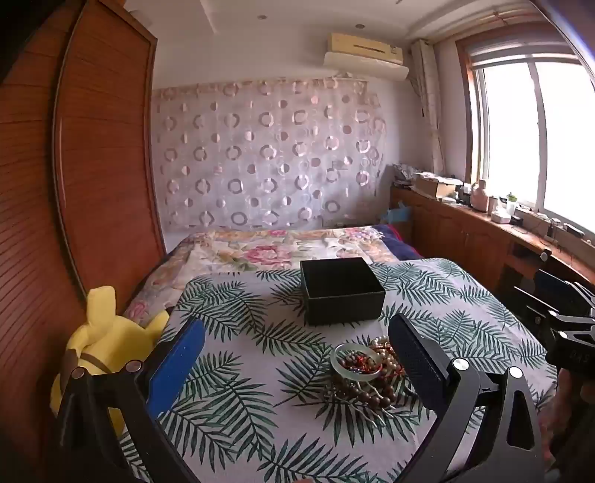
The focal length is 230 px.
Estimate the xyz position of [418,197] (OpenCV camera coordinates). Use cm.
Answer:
(109.2, -49.8, 182.3)

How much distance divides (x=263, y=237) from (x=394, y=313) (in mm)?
1209

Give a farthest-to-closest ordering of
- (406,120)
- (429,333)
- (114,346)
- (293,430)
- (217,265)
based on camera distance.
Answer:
1. (406,120)
2. (217,265)
3. (114,346)
4. (429,333)
5. (293,430)

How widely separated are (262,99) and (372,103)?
1.10 meters

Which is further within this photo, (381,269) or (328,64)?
(328,64)

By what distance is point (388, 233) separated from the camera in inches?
60.33

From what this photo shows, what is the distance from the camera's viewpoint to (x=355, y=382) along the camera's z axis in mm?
245

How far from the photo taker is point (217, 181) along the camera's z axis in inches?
79.84

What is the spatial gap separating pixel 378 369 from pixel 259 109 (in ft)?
7.22

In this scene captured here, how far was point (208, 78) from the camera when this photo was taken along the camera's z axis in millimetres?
1603

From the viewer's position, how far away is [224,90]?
5.505 ft

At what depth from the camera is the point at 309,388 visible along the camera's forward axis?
25.3 cm

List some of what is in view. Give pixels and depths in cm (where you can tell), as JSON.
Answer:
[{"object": "wooden wardrobe", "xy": [100, 156]}, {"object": "yellow plush toy", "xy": [104, 346]}, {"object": "flowered blanket", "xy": [260, 249], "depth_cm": 135.0}]

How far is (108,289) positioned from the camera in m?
0.44

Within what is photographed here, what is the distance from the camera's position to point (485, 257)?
112.1 centimetres

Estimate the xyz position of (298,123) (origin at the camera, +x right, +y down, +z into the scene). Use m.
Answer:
(0.009, -1.222, 1.910)

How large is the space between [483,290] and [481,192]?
1.41 m

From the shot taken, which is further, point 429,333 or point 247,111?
point 247,111
